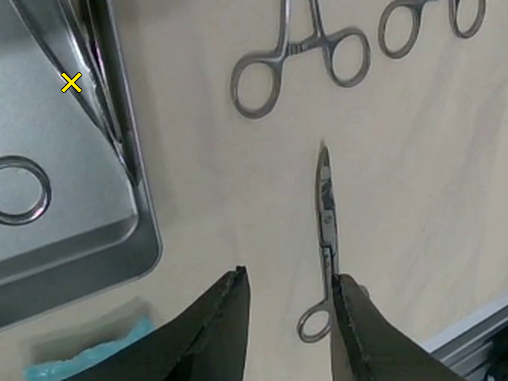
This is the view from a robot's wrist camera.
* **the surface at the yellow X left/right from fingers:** 84 mm to the left
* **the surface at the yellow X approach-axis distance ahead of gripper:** 95 mm
